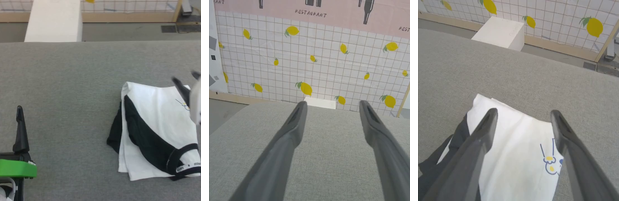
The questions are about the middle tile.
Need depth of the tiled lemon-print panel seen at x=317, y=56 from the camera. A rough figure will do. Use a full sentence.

The camera is separated from the tiled lemon-print panel seen at x=317, y=56 by 85 cm.

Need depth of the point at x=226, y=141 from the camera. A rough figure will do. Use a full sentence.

The camera is separated from the point at x=226, y=141 by 32 cm.

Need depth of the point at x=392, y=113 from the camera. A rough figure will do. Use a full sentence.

The camera is separated from the point at x=392, y=113 by 92 cm.

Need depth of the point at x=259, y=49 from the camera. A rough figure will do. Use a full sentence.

The camera is separated from the point at x=259, y=49 by 90 cm.

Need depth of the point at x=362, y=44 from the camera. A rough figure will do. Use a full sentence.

The camera is separated from the point at x=362, y=44 by 77 cm.

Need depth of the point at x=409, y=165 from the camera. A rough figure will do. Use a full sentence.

The camera is separated from the point at x=409, y=165 by 7 cm.

